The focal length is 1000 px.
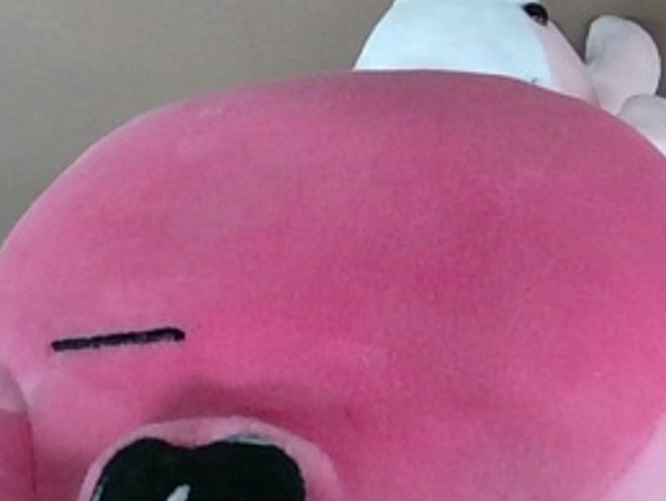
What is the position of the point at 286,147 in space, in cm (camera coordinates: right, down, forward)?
(-1.0, -2.1, 20.2)

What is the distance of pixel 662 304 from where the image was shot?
0.176m

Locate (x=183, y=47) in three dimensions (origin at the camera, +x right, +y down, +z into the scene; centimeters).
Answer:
(-9.4, -12.7, 61.9)

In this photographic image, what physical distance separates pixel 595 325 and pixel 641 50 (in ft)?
1.059

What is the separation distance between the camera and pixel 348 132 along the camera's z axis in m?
0.202

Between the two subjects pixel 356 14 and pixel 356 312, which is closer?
pixel 356 312

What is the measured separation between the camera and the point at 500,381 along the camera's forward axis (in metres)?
0.173

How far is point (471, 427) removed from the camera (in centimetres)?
17.0

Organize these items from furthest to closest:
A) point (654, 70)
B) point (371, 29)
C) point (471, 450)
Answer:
point (371, 29)
point (654, 70)
point (471, 450)

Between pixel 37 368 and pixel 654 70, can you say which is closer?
pixel 37 368

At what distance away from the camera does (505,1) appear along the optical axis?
37.5 centimetres

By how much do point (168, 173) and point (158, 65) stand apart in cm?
45.1

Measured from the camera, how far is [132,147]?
0.215m

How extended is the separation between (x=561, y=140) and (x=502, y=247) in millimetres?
30

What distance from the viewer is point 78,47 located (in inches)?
26.15

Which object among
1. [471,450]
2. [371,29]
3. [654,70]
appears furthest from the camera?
[371,29]

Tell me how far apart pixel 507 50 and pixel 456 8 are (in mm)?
25

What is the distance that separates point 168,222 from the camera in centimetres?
19.3

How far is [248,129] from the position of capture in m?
0.208

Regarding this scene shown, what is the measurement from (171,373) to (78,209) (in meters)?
0.047

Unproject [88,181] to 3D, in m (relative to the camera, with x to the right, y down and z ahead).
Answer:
(-0.052, -0.015, 0.210)
